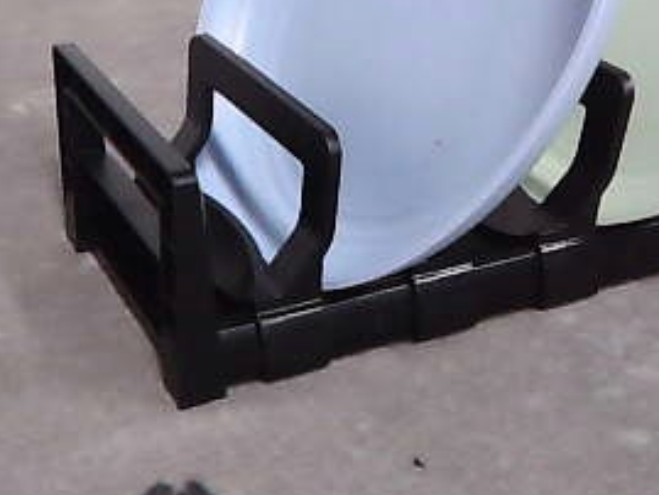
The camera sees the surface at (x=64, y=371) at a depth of 13.7 inches.
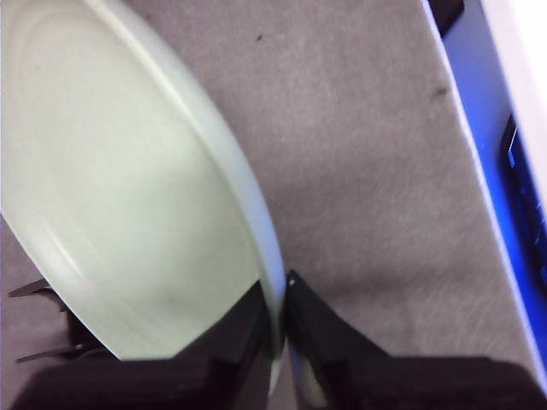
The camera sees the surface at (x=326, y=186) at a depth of 11.8 inches.
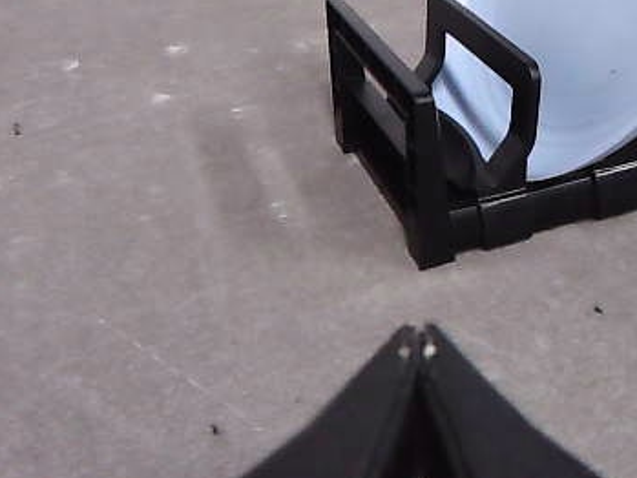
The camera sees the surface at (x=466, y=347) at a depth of 11.8 inches.
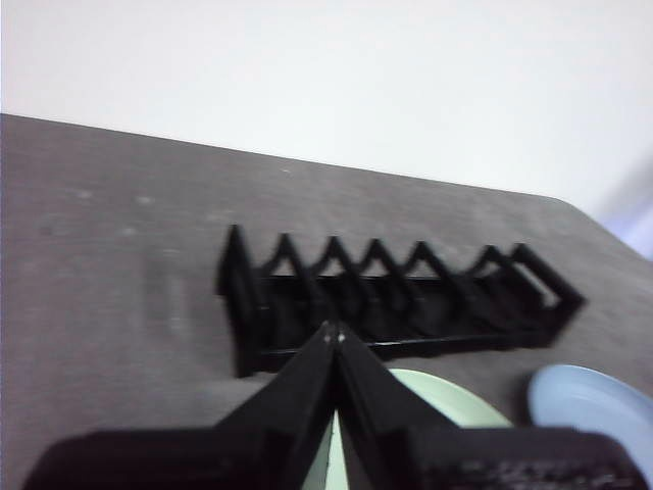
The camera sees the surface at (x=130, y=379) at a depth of 14.0 inches.
